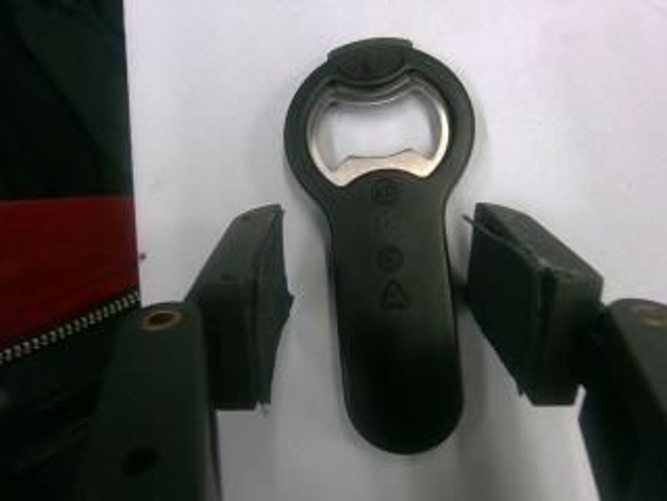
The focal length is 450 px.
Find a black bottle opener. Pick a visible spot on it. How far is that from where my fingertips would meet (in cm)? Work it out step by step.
Where the fingertips would meet: at (381, 276), depth ≈ 11.2 cm
Black bottle opener: at (380, 195), depth ≈ 10.2 cm
Forward = object depth - fingertip depth = 10.2 - 11.2 = -1.0 cm
Right of the fingertips ≈ -0.1 cm
Down from the fingertips ≈ -1.9 cm
Straight-line distance = √(forward² + right² + down²) = √((-1.0)² + (-0.1)² + (-1.9)²) = 2.1 cm
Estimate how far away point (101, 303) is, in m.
0.15
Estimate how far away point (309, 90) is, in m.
0.11
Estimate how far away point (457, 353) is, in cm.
9.5
